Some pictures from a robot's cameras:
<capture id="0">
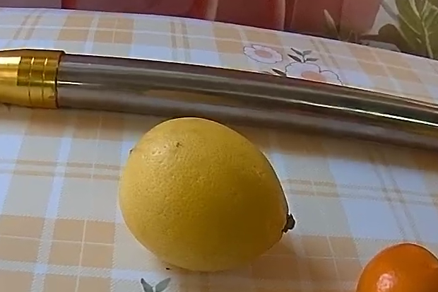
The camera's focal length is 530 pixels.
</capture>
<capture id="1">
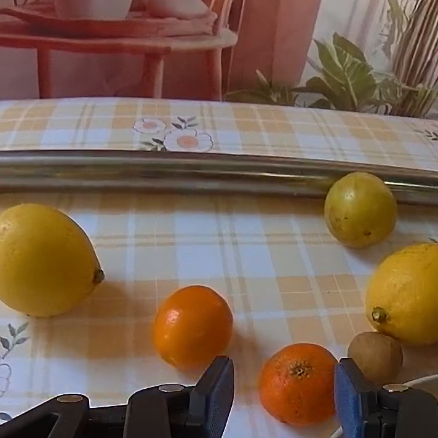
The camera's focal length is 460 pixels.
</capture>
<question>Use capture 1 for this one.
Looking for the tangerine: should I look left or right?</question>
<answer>Right.</answer>
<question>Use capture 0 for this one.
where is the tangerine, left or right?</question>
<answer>Right.</answer>
